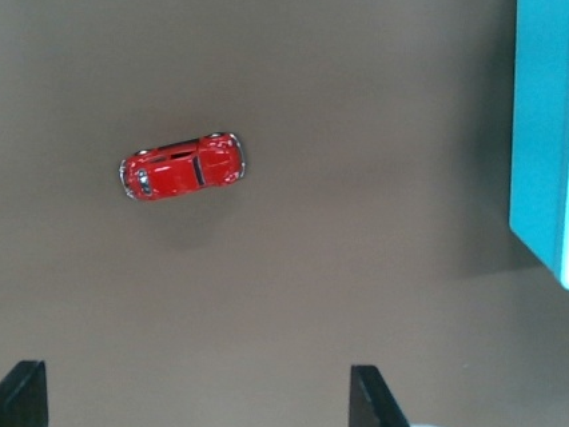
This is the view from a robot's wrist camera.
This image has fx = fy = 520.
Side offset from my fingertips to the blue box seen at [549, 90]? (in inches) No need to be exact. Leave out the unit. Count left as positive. -10
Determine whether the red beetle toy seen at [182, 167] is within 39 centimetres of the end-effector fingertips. Yep.
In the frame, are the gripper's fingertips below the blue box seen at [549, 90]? Yep.
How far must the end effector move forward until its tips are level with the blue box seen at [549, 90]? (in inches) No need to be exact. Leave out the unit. 10
